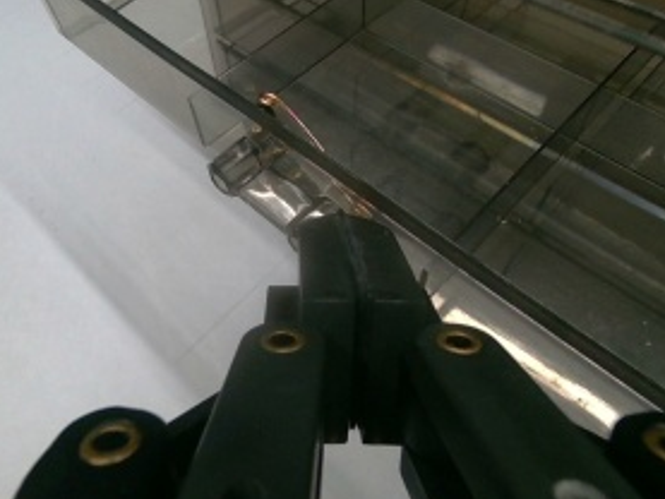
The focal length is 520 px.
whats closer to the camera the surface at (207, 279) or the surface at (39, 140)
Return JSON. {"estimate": "surface at (207, 279)"}
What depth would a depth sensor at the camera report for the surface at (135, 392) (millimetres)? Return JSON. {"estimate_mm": 175}
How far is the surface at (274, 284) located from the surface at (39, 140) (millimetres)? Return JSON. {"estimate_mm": 140}
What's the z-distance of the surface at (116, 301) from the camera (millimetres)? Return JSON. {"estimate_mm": 193}
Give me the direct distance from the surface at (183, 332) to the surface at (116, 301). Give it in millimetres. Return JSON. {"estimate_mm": 31}
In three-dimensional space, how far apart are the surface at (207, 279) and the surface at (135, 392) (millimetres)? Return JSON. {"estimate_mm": 48}
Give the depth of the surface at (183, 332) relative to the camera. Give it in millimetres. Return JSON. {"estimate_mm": 186}
